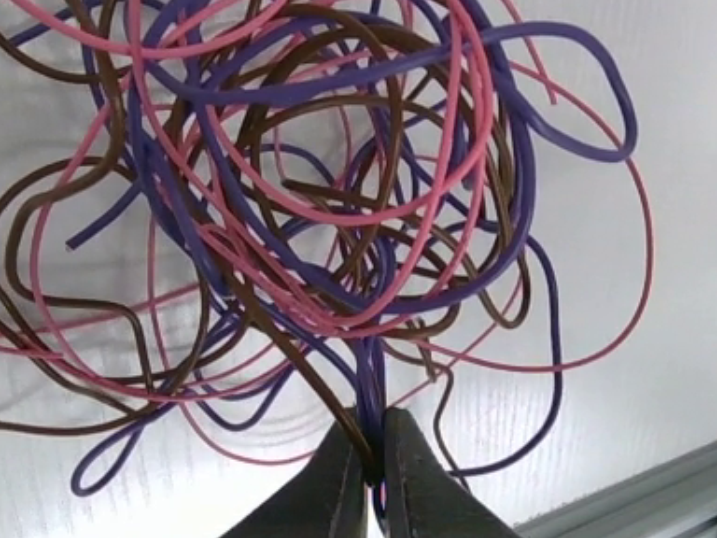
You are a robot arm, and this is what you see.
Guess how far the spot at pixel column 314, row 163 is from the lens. about 7.2 in
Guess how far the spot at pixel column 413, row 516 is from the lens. about 3.3 in
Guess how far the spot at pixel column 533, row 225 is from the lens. about 9.0 in
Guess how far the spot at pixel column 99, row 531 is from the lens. about 7.3 in
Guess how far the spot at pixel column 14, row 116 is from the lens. about 5.9 in
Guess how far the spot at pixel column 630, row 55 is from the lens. about 8.9 in
